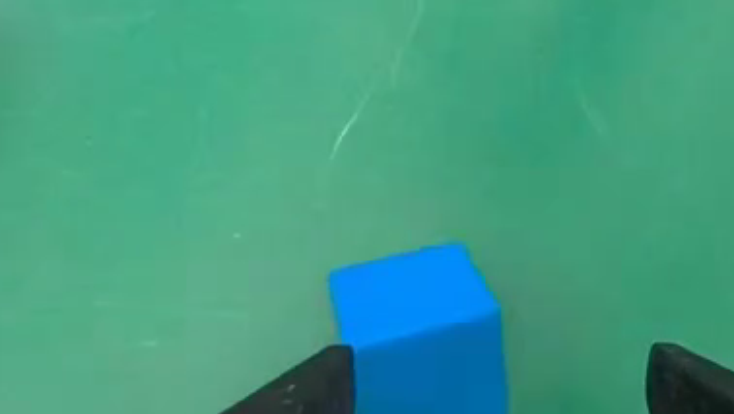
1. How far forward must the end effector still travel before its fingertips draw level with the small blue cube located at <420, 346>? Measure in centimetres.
0.6 centimeters
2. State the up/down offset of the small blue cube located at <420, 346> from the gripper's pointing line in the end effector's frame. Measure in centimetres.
0.4 centimeters up
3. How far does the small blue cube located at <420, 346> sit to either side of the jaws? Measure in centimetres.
1.4 centimeters to the left
